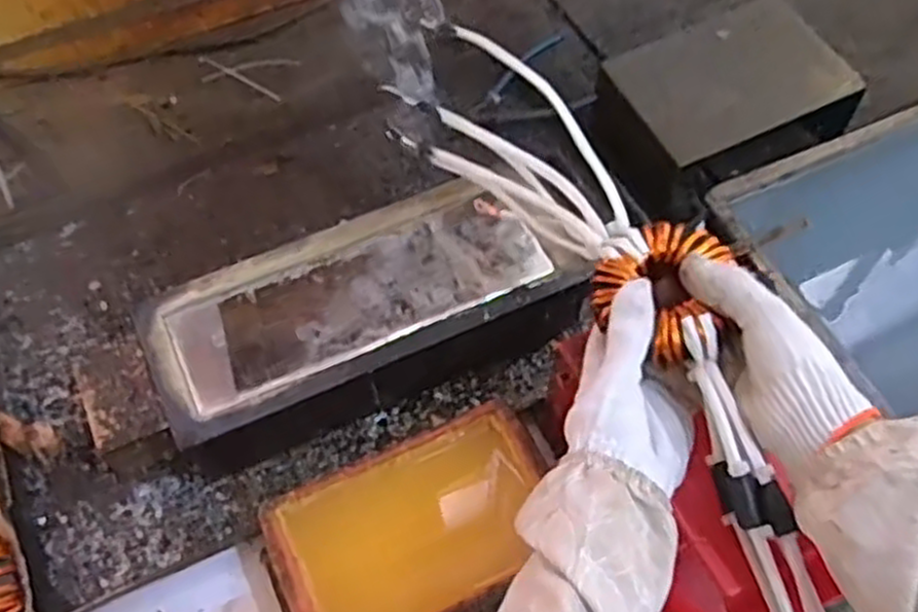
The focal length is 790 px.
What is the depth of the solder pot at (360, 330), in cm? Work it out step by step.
Edges: (169, 429), (587, 270)
Real size ≈ 37.4 cm
Size in pixels = √((587 - 169)² + (429 - 270)²) = 447 px
Distance from the camera = focal length · real size / size in pixels = 790 · 37.4 / 447 = 66.1 cm
